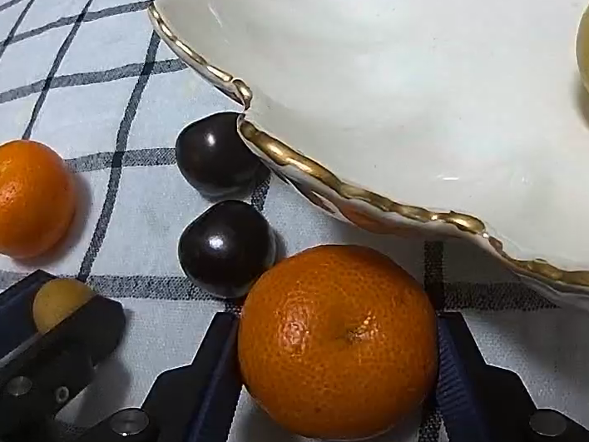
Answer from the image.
Query: Tell me how wide the orange at (x=336, y=336) is.
A. 109 mm B. 68 mm C. 172 mm D. 43 mm
Result: D.
Query: The bowl or the orange at (x=336, y=336): which one is farther away from the camera?
A. the orange B. the bowl
Result: B.
